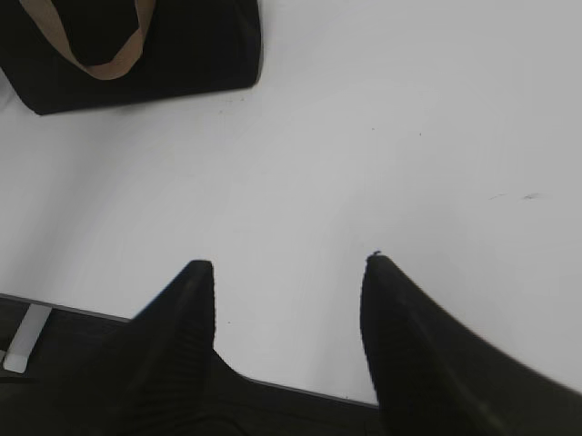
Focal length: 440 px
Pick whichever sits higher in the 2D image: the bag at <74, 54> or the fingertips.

The bag at <74, 54>.

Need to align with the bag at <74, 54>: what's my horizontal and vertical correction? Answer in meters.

Left: 0.189 m, up: 0.026 m.

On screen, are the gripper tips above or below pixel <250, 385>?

Above.

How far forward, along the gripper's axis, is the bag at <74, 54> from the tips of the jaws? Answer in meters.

Around 0.334 m.

